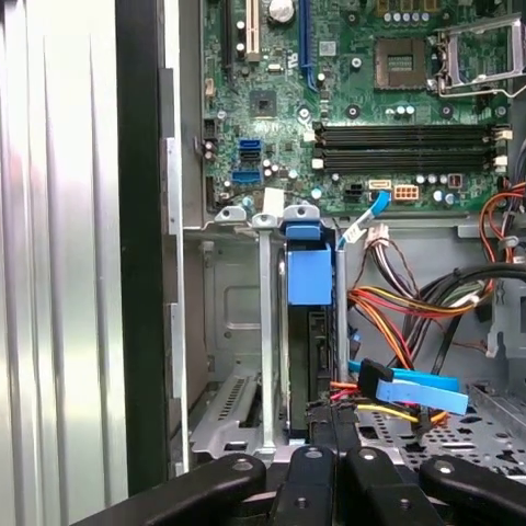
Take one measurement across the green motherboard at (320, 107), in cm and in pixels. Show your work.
Actual size ≈ 24.7 cm
Opposite edges: (204, 107), (506, 107)
Size in the image = 506 - 204 = 302 px
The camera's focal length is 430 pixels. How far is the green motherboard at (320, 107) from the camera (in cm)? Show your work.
Distance = focal length · actual size / size in the image = 430 · 24.7 / 302 = 35.2 cm
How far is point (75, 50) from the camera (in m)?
0.372
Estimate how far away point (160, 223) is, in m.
0.198
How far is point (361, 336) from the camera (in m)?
0.368
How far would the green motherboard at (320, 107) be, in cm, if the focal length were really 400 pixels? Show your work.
Distance = focal length · actual size / size in the image = 400 · 24.7 / 302 = 32.7 cm
